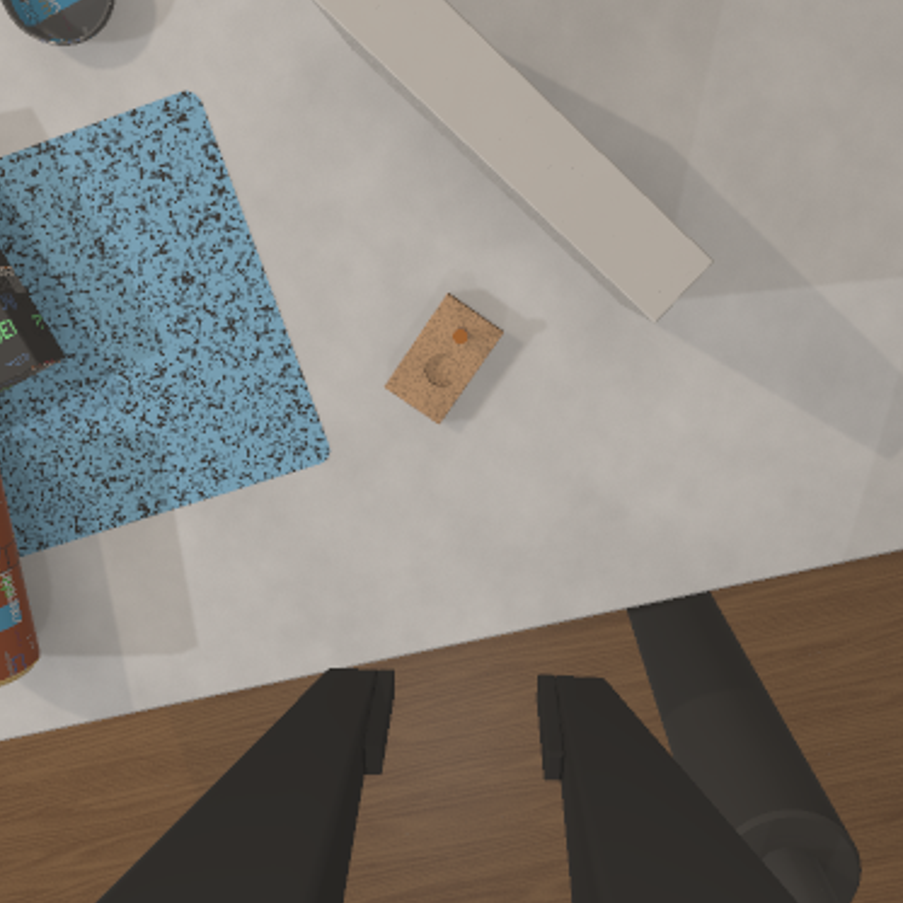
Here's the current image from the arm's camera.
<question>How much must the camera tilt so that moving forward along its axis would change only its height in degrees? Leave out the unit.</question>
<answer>15</answer>
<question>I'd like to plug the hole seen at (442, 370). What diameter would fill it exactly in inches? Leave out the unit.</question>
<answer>0.7</answer>
